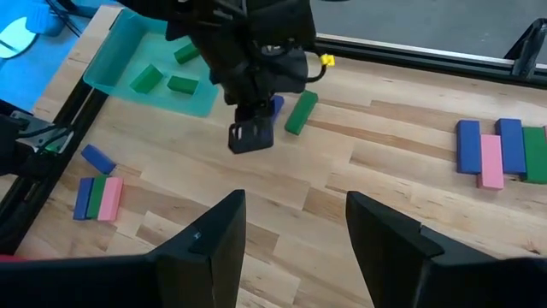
Suppose you tipped the photo onto its side so its top edge faced right. Which of the green block at (308, 98) or the small pink block at (491, 176) would sit nearer the left edge?
the small pink block
If I'm looking into the lens and want the small pink block at (491, 176) moved next to the green block at (308, 98), do I move it to my right or left?
right
To move the view from the small pink block at (491, 176) over to the green block at (308, 98), should the frame pan left or right?
left
